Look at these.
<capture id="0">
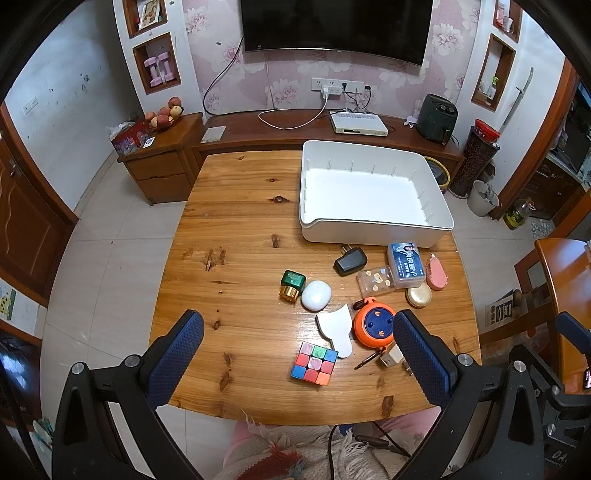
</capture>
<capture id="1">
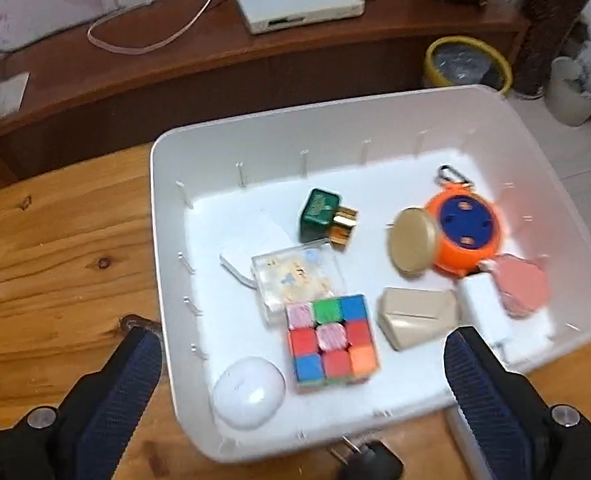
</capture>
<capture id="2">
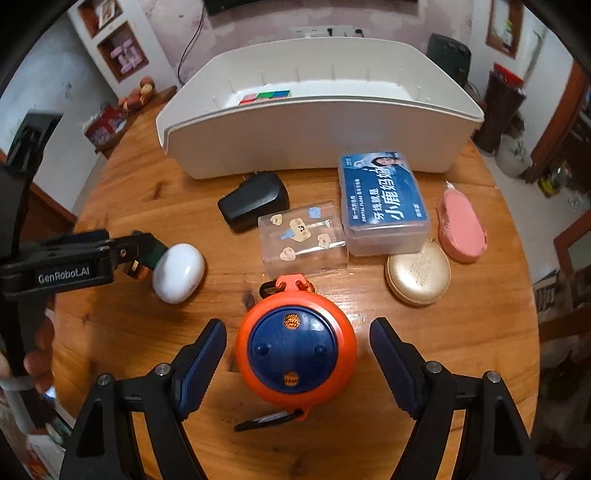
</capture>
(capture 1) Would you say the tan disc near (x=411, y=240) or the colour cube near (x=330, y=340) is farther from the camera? The tan disc.
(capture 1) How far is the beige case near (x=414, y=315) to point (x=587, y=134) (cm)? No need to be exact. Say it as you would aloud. One hundred fifty-two centimetres.
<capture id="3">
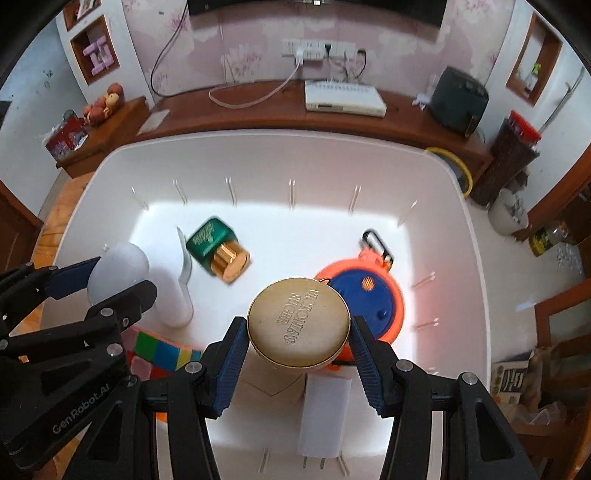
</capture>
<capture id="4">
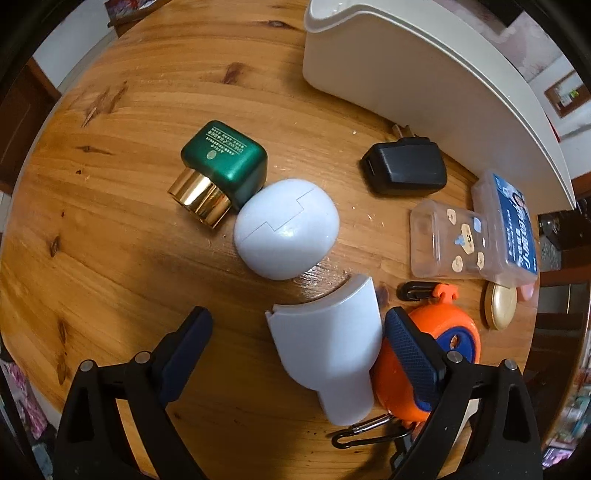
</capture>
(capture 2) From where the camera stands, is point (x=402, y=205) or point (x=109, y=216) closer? Point (x=402, y=205).
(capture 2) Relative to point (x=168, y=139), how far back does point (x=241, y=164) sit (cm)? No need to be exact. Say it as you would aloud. Five centimetres.
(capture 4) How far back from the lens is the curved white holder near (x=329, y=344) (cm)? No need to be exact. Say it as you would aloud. Ten centimetres.
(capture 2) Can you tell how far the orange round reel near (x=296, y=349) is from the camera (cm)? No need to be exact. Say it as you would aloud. Twelve centimetres.
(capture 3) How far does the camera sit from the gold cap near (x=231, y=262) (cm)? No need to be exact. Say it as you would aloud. Seventeen centimetres.
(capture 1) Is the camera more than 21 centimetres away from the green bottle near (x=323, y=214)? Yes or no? Yes.
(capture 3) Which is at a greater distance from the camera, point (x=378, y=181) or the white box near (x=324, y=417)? Point (x=378, y=181).
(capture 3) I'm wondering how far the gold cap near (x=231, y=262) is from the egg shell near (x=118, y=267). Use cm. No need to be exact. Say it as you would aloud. Eight centimetres.
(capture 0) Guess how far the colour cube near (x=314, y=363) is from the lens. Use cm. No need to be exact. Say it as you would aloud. Twenty-eight centimetres.
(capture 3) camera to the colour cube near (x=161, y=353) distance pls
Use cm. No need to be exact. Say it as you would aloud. Eleven centimetres.
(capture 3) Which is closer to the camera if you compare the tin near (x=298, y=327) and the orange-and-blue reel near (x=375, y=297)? The tin.
